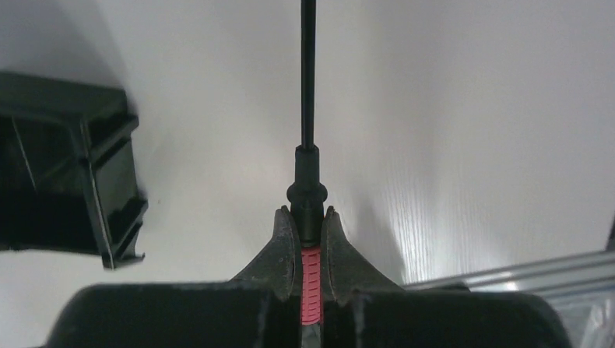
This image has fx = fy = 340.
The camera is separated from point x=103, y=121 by 10 inches.
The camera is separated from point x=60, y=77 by 11 inches.
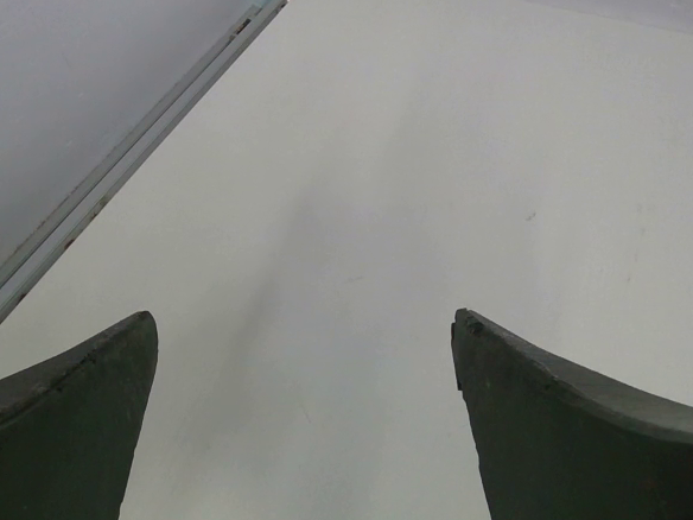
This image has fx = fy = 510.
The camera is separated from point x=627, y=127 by 15 inches.
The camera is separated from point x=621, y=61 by 17 inches.
